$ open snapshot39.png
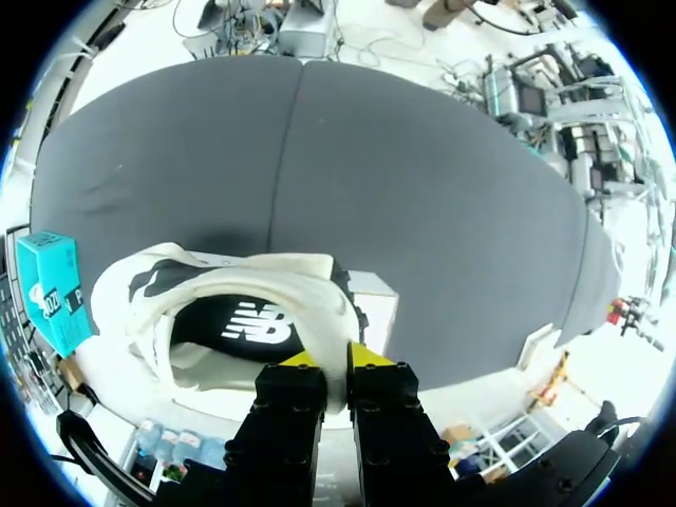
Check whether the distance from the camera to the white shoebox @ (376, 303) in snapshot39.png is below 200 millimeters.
No
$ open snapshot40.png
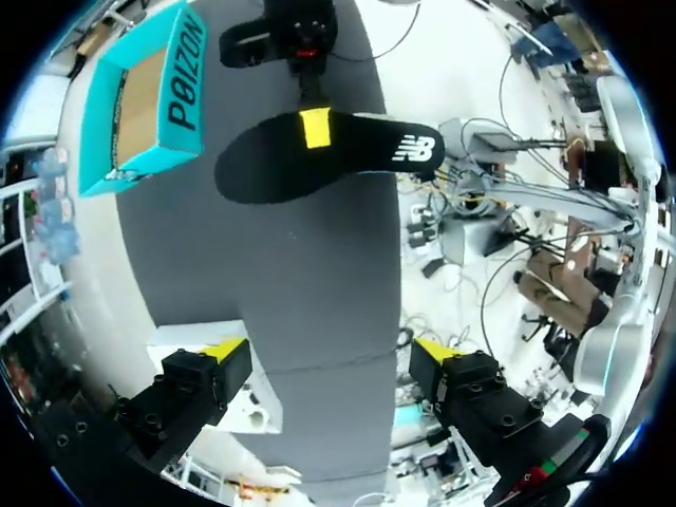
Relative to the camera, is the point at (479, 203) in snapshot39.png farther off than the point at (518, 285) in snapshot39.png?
No
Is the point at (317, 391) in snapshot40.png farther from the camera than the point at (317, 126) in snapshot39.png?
Yes
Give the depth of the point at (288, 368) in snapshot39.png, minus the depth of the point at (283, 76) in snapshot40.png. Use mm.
-257 millimeters
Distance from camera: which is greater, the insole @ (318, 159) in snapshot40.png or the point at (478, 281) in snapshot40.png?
The point at (478, 281) in snapshot40.png
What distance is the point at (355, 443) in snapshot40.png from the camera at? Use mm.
749 millimeters
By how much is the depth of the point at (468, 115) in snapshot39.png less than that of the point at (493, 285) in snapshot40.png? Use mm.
1141 millimeters
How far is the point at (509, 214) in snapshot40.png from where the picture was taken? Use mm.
919 millimeters
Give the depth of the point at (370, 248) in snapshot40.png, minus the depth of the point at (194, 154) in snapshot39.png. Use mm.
190 millimeters
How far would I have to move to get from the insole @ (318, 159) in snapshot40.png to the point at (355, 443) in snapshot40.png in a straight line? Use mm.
1077 millimeters
